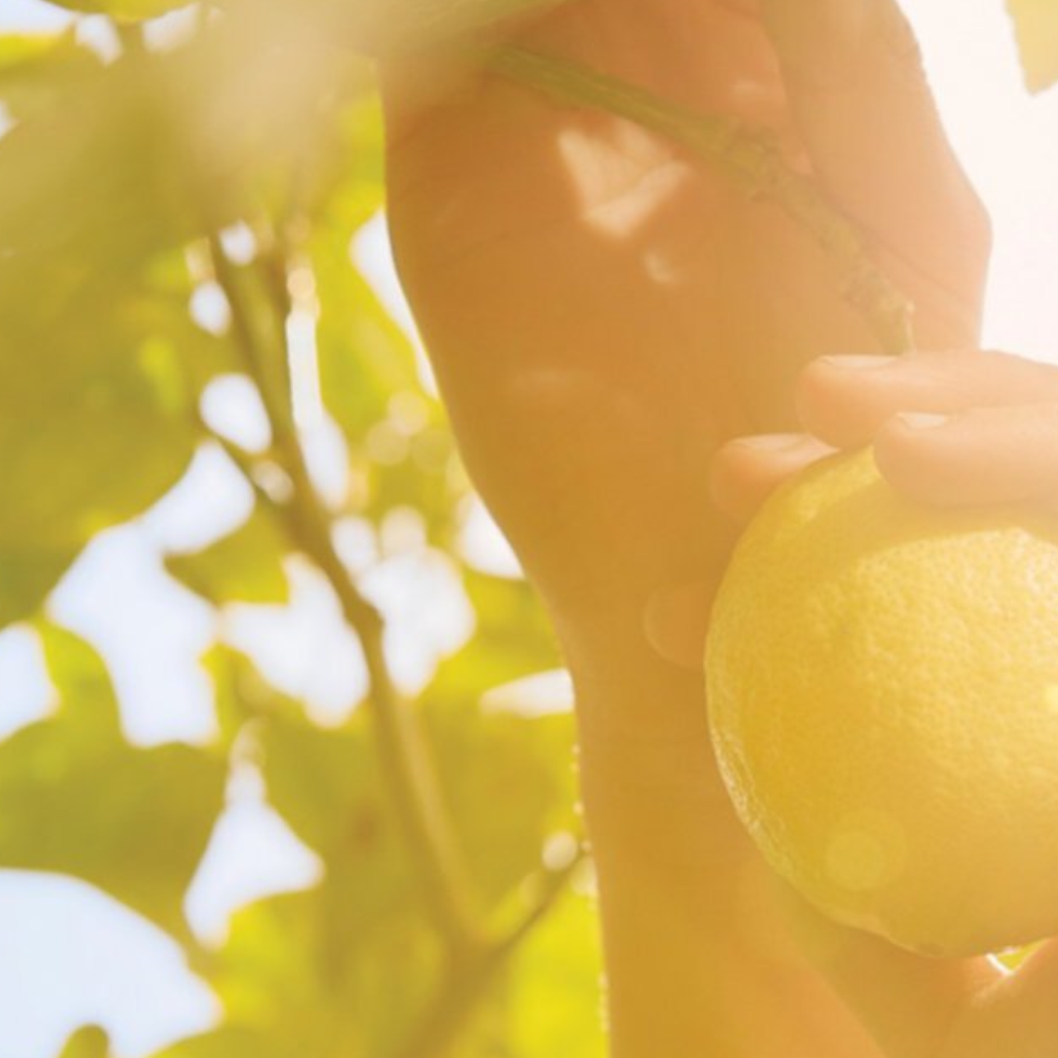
**i need the depth for the twig at 349,596
a. 0.62 metres
b. 0.93 metres
c. 1.41 metres**
a

**If you measured straight from the twig at 349,596 to the lemon at 942,710 with a ruler, what would you get?
a. 0.35 metres
b. 0.57 metres
c. 0.21 metres**
c

